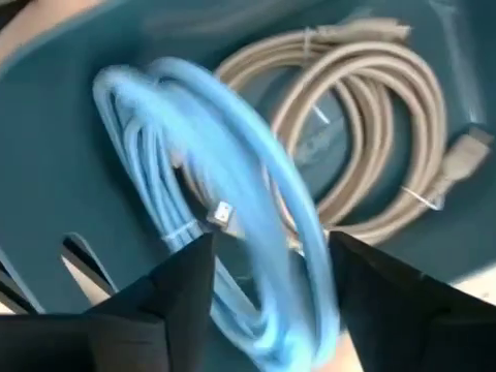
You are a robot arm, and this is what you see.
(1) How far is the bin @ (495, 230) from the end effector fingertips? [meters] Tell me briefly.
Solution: 0.170 m in a straight line.
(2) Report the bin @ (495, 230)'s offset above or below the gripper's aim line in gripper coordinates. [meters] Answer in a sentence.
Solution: Move 0.038 m down.
